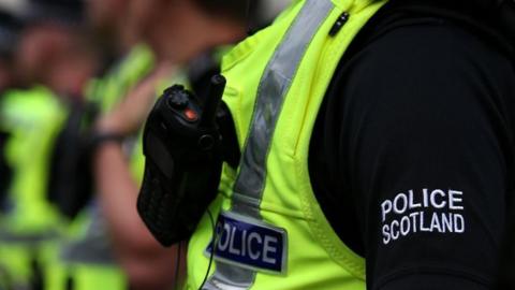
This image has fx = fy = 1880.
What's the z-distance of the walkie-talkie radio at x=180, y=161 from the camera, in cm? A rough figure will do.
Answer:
Looks like 190 centimeters.
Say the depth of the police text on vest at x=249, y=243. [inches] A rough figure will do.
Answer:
About 74 inches.
